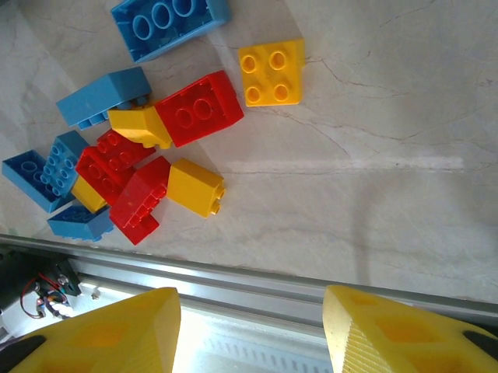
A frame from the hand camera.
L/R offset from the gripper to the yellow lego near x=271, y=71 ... right 0.01 m
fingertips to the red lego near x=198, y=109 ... left 0.03 m, up 0.03 m, forward 0.12 m
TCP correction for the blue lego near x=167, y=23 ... left 0.05 m, up 0.08 m
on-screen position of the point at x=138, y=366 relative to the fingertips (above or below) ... below
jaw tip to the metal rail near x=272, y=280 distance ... 0.18 m
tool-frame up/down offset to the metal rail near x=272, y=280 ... down 0.11 m
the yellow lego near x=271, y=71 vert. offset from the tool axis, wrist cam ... up 0.06 m
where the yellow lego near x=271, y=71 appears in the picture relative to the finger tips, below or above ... above
